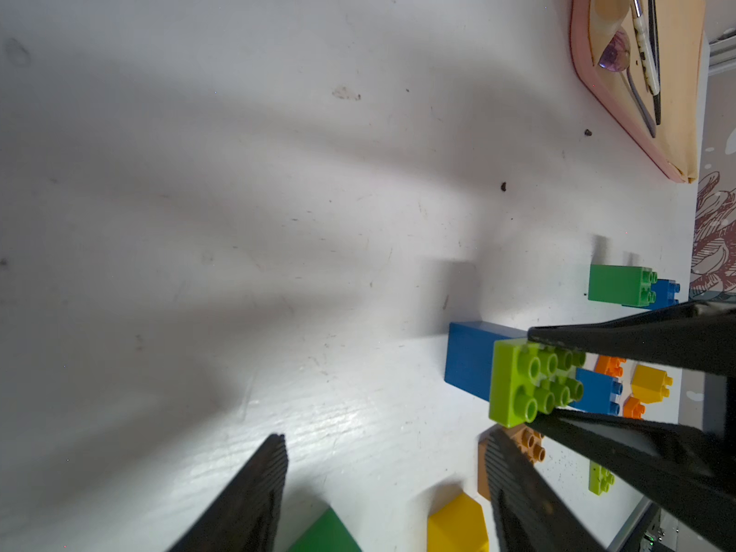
<question>farther from camera: the spot at [538, 188] than the spot at [552, 507]? Answer yes or no.</question>
<answer>yes</answer>
<question>The spot at [387, 243] — depth in cm?</question>
<answer>14.1</answer>
<question>Which is closer to the camera if you compare the spot at [319, 39] and the spot at [438, 319]?</question>
<answer>spot at [319, 39]</answer>
<question>Is it the case that the spot at [240, 510] is closer to the camera than the spot at [673, 80]? Answer yes or no.</question>
<answer>yes</answer>
